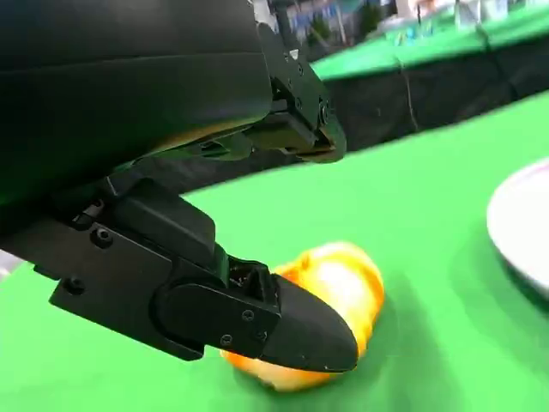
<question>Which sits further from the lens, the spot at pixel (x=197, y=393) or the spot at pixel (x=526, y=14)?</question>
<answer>The spot at pixel (x=526, y=14)</answer>
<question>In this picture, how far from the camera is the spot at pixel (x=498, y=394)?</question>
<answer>0.144 m</answer>
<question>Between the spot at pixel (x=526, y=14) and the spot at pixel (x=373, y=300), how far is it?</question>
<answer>0.827 m</answer>
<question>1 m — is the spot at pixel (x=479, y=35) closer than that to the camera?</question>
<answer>Yep</answer>
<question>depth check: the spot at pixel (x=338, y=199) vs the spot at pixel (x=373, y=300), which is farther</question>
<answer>The spot at pixel (x=338, y=199)</answer>
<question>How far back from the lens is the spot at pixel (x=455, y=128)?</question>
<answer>0.458 m</answer>
